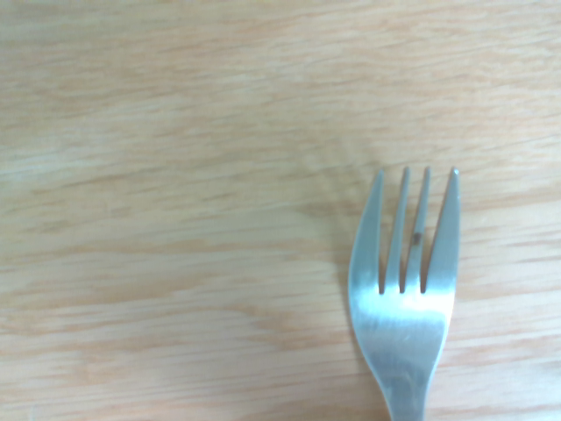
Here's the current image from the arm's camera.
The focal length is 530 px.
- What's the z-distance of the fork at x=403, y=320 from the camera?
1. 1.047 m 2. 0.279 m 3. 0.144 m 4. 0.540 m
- 3. 0.144 m
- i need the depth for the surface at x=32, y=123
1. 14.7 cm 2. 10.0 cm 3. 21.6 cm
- 1. 14.7 cm
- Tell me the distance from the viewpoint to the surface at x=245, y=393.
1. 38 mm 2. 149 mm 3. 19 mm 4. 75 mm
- 2. 149 mm
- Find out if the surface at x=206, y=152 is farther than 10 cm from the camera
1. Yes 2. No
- 1. Yes
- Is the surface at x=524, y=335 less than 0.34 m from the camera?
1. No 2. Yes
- 2. Yes
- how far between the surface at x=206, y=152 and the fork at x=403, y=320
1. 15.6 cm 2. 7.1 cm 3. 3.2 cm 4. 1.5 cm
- 2. 7.1 cm
